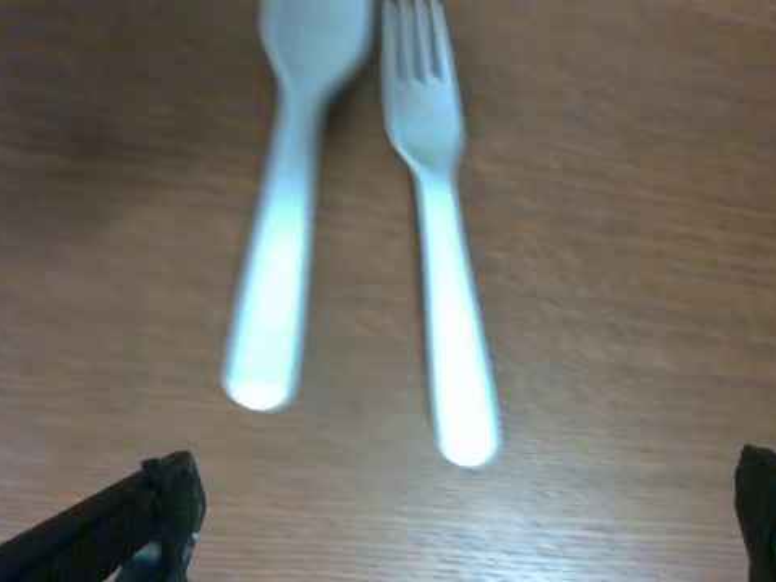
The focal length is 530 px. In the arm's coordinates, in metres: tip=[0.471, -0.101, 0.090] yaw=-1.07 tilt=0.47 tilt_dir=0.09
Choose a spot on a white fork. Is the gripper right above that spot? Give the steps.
White fork: at (417, 67)
Spot straight below the gripper: (402, 385)
Offset right in the picture ≈ 0.005 m
Offset up in the picture ≈ 0.113 m
Picture right, in the arm's axes = (cos(yaw), sin(yaw)) = (cos(-1.07), sin(-1.07)) = (0.480, -0.877)
Picture up, in the arm's axes = (-sin(yaw), cos(yaw)) = (0.877, 0.480)
Move = offset right * picture right + offset up * picture up = 0.005 * (0.480, -0.877) + 0.113 * (0.877, 0.480) = (0.102, 0.050) m
New position = tip + move = (0.471, -0.101) + (0.102, 0.050) = (0.573, -0.051) m
Distance to move = sqrt(0.102^2 + 0.050^2) = 0.114 m
Lined up (within 0.02 m)? 0.114 >= 0.02, so no
